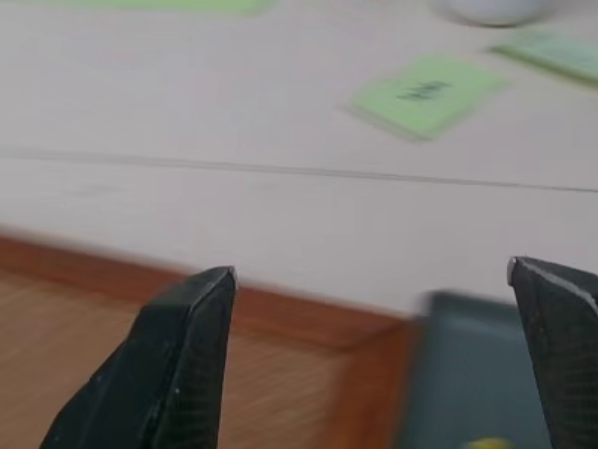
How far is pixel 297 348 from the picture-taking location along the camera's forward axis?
0.185 meters

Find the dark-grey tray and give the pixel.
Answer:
(489,370)

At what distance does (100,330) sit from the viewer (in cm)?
19.2

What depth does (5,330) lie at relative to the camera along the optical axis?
0.636 ft

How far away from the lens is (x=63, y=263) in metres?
0.215

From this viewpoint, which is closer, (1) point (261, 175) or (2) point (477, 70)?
(1) point (261, 175)

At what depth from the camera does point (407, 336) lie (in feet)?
0.616

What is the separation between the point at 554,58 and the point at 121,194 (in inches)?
10.00

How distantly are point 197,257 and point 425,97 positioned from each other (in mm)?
158

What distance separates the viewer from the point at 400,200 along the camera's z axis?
9.96 inches

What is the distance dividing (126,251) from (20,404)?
7.5 cm

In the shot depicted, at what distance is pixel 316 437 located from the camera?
0.534ft

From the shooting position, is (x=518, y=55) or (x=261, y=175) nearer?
(x=261, y=175)

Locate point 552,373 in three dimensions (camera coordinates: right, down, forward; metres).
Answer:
(0.038, 0.023, 0.088)

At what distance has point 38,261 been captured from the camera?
8.48 inches

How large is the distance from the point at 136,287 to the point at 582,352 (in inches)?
6.29

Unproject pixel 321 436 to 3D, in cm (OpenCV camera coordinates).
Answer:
(0.6, 5.9, 16.3)
